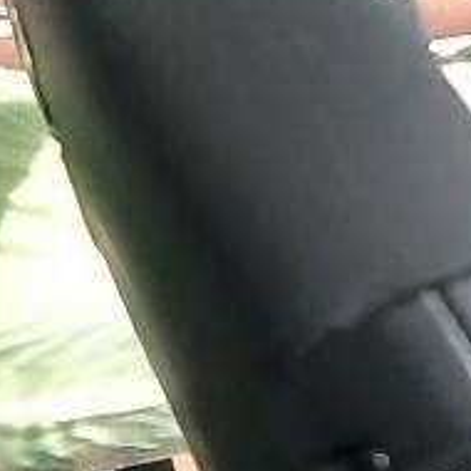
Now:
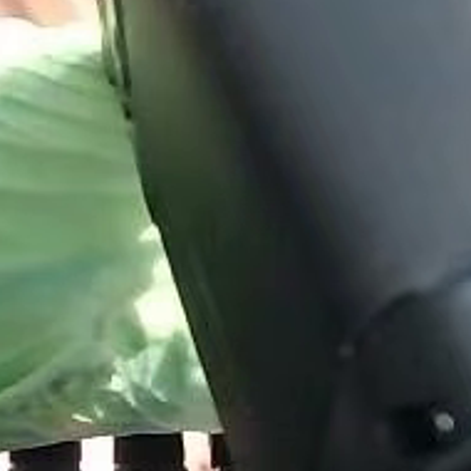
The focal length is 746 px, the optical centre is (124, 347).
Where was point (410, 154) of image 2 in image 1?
moved
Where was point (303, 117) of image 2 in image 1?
moved
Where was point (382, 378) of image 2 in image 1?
on the gripper
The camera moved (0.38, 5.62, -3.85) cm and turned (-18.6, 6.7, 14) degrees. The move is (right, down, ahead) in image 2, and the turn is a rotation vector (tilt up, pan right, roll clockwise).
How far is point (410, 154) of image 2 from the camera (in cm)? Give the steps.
Same point in image 1: it moved, so can't triangulate
Estimated depth ≈ 5.8 cm
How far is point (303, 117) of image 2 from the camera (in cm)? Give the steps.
Same point in image 1: it moved, so can't triangulate
Estimated depth ≈ 6.1 cm
